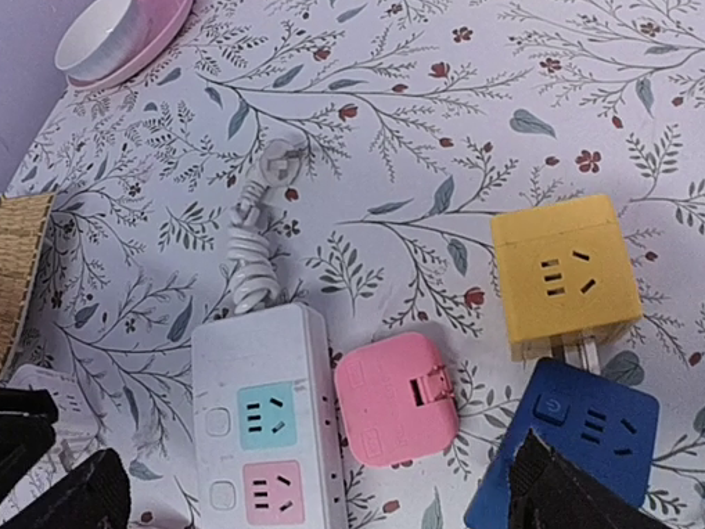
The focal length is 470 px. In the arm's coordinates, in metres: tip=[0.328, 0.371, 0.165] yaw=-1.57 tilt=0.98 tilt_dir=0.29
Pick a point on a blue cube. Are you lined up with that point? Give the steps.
Blue cube: at (568, 441)
Spot straight below the gripper: (437, 462)
Offset right in the image ≈ 0.062 m
Offset up in the image ≈ 0.003 m
Image right, in the arm's axes = (cos(yaw), sin(yaw)) = (cos(-1.57), sin(-1.57)) = (0.001, -1.000)
Image up, in the arm's axes = (-sin(yaw), cos(yaw)) = (1.000, 0.001)
Move = offset right × image right + offset up × image up = 0.062 × (0.001, -1.000) + 0.003 × (1.000, 0.001) = (0.003, -0.062) m
Target = tip + move = (0.328, 0.371) + (0.003, -0.062) = (0.331, 0.309) m
Distance to move = √(0.003² + (-0.062)²) = 0.062 m
Lined up (within 0.02 m)? 0.062 ≥ 0.02, so no
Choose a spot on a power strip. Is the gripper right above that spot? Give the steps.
Power strip: at (263, 441)
Spot straight below the gripper: (437, 462)
Offset right in the image ≈ -0.083 m
Offset up in the image ≈ 0.015 m
Image right, in the arm's axes = (cos(yaw), sin(yaw)) = (cos(-1.57), sin(-1.57)) = (0.001, -1.000)
Image up, in the arm's axes = (-sin(yaw), cos(yaw)) = (1.000, 0.001)
Move = offset right × image right + offset up × image up = -0.083 × (0.001, -1.000) + 0.015 × (1.000, 0.001) = (0.015, 0.083) m
Target = tip + move = (0.328, 0.371) + (0.015, 0.083) = (0.343, 0.454) m
Distance to move = √(0.015² + 0.083²) = 0.084 m
Lined up (within 0.02 m)? 0.084 ≥ 0.02, so no
